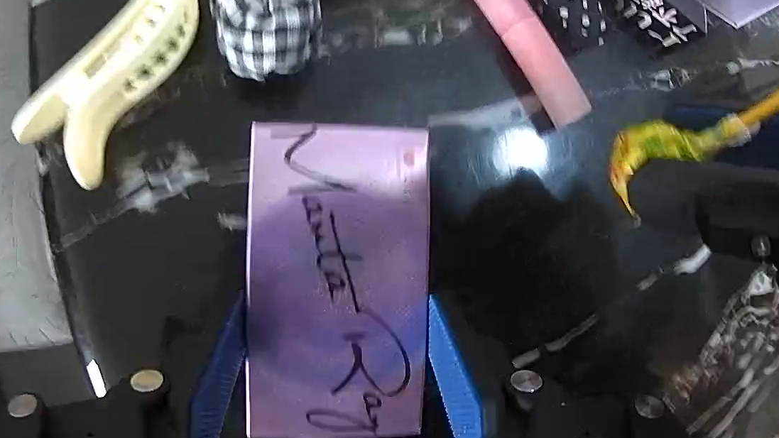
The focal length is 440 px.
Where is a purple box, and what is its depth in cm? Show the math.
Pixel: (336, 198)
Edges: (247, 281), (427, 284)
Size in pixels = sqrt((427 - 247)**2 + (284 - 281)**2) = 180 px
Physical size ~ 4.7 cm
Distance from the camera = focal length * physical size / size in pixels = 440 * 4.7 / 180 = 11.5 cm
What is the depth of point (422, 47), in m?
0.14
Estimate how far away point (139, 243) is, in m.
0.13
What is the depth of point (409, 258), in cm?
11.4
